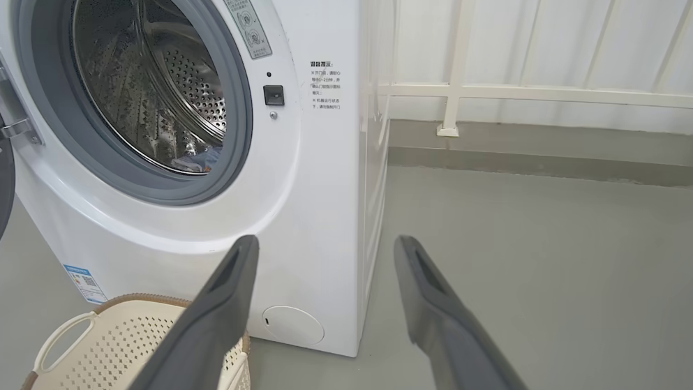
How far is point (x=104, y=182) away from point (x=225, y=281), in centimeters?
51.5 cm
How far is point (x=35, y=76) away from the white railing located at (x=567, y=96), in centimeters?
123.4 cm
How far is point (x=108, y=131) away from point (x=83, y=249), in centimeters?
21.7 cm
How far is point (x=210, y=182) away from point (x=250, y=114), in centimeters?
11.3 cm
